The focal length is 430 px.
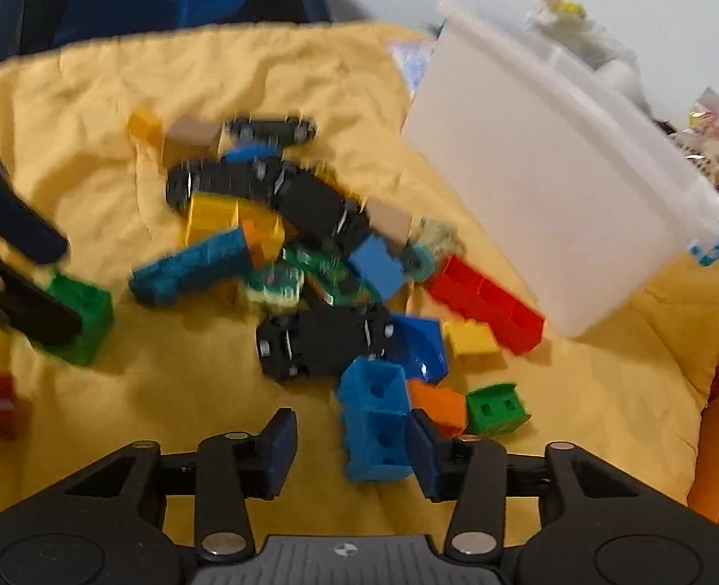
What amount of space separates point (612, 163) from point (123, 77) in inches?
13.95

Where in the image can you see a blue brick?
(377, 427)

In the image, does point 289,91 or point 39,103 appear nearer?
point 39,103

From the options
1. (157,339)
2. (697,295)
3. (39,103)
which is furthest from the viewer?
(697,295)

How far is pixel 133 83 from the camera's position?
273mm

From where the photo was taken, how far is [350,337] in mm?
189

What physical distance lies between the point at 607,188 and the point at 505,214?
0.087 m

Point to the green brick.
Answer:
[86,307]

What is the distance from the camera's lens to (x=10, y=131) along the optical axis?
0.198 meters

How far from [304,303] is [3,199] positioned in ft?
0.465

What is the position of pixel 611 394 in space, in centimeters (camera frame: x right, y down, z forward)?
(17.9, 6.9, 25.7)

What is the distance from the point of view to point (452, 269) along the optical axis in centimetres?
25.2

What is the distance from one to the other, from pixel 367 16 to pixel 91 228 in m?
0.949

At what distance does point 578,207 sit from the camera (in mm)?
246

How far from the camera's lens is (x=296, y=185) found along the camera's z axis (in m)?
0.209

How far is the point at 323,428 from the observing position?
17.3cm

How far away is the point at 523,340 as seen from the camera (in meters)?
0.242

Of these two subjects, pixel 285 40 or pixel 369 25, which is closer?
pixel 285 40

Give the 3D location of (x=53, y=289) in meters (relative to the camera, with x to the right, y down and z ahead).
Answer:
(-0.125, -0.003, 0.143)
